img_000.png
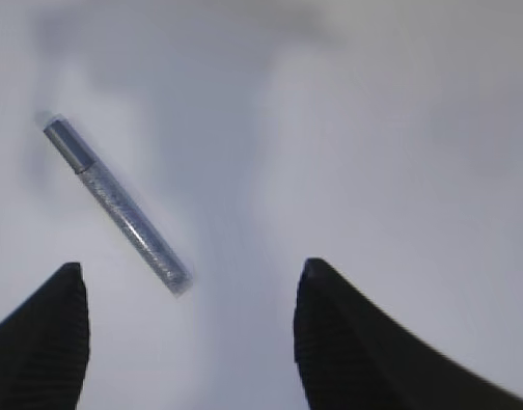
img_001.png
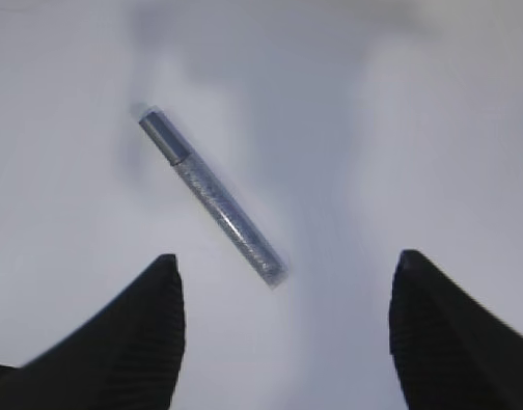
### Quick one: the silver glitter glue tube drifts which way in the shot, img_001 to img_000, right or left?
left

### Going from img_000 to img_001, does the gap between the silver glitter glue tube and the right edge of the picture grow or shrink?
shrink

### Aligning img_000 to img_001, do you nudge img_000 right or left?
right

